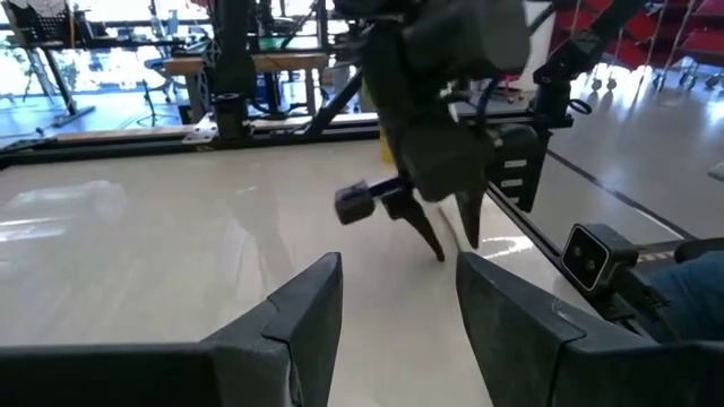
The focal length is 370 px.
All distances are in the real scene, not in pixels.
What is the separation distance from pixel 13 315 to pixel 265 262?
8.88 inches

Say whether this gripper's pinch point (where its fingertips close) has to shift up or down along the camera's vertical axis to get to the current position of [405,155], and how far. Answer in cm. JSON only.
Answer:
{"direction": "up", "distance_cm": 6.0}

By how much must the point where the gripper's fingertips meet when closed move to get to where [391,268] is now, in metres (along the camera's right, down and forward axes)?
(0.018, 0.046, 0.277)

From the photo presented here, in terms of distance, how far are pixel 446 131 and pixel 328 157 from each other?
399mm

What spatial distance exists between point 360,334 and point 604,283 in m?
0.203

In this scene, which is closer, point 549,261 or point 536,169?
point 549,261

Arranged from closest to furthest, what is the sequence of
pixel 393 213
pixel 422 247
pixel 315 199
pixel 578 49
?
pixel 393 213 → pixel 422 247 → pixel 315 199 → pixel 578 49

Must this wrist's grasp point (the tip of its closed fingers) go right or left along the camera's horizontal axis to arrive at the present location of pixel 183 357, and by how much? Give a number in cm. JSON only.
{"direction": "left", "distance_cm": 2.8}

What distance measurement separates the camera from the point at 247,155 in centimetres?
67.0

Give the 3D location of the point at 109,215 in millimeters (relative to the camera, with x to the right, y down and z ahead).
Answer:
(-346, 11, 489)

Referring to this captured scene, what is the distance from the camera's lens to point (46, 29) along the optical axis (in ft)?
10.201

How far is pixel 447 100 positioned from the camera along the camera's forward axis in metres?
0.281

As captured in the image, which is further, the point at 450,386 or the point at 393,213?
the point at 393,213

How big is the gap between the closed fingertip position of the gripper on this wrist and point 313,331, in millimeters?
42

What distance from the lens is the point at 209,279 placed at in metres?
0.374

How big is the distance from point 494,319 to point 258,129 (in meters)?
0.685

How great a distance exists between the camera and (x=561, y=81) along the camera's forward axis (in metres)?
0.676

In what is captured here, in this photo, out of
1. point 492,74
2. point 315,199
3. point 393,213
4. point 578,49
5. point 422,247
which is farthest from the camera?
point 578,49

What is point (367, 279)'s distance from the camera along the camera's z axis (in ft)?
1.215

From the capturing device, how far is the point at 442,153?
28.1 cm

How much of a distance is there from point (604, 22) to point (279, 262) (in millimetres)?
662

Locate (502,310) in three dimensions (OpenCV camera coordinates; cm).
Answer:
(2.9, 2.2, 7.8)

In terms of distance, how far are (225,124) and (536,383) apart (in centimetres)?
66.2

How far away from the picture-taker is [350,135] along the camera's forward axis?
2.312 ft

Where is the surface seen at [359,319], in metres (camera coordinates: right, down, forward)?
(-0.006, 0.099, 0.323)

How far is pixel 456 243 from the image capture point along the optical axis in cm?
40.9

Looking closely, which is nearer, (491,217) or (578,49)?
(491,217)
